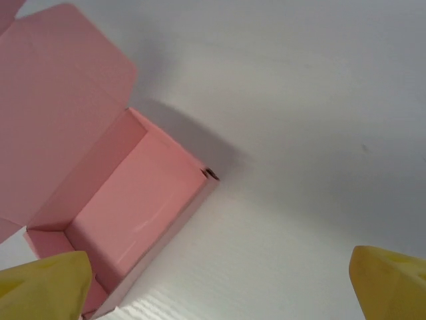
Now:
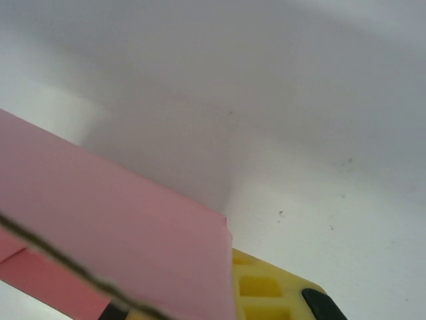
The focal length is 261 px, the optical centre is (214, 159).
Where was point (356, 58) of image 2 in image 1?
out of view
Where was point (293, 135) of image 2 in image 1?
[367, 75]
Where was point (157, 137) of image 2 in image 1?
[239, 90]
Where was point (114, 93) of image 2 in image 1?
[203, 61]
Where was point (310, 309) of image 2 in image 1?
on the gripper
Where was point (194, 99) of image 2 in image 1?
[270, 58]
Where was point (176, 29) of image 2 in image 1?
[253, 10]
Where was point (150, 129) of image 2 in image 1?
[232, 85]
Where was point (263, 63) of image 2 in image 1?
[331, 22]
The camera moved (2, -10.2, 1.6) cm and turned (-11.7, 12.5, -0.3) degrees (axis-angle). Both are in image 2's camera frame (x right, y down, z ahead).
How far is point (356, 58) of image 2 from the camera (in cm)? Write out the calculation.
In image 1: out of view, so can't triangulate
Depth by eye ≈ 22.1 cm
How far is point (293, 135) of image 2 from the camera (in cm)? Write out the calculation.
In image 1: (367, 75)
Lens distortion: small
Corrected for the turn = (367, 75) rotated by (11.7, -12.5, 0.3) degrees = (308, 24)
Parallax in y = 24 - 135 = -111 px
Pixels from centre = 24 - 159 = -135 px
Depth = (focal length · move down - pixels from centre · move ahead) / parallax = (261 · (-10.2) - (-135) · 1.6) / (-111) = (-2662.2 - (-216)) / (-111) = -2446.2 / (-111) = 22.0 cm
